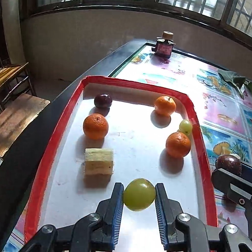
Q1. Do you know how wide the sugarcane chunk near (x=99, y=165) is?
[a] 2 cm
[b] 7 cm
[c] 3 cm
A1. [c]

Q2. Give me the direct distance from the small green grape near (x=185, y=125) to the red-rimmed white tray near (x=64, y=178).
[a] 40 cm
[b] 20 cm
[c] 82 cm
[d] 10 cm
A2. [b]

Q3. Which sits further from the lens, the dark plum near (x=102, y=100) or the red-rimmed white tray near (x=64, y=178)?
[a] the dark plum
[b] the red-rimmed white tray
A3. [a]

